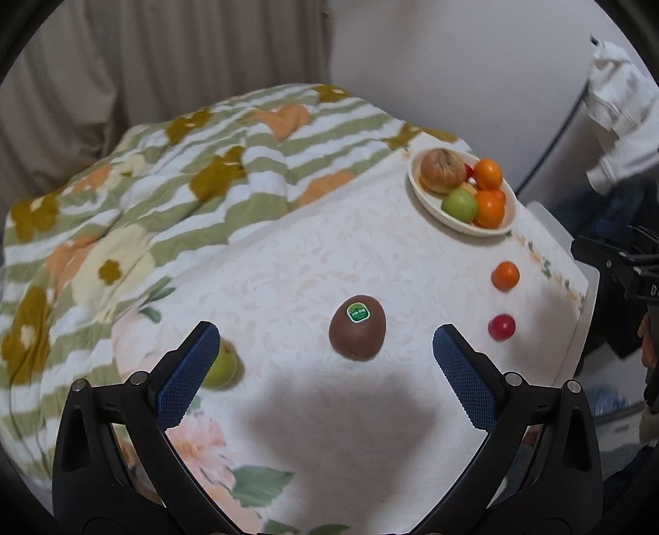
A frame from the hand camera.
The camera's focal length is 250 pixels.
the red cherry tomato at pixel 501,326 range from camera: 0.229 m.
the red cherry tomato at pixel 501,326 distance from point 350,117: 0.849 m.
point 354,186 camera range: 0.389 m.
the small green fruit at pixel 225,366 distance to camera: 0.193 m.
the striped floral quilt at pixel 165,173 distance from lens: 0.648 m.
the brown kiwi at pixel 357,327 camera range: 0.213 m.
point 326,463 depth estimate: 0.173 m.
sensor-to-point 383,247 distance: 0.312 m.
